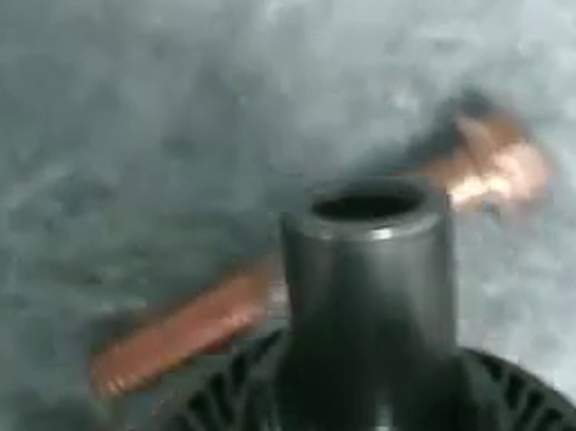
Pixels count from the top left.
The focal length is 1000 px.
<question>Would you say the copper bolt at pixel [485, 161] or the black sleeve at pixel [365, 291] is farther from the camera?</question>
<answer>copper bolt</answer>
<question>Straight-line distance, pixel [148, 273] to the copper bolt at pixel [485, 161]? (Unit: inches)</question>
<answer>2.1</answer>
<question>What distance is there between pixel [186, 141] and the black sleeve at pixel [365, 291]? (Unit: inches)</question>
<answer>2.5</answer>
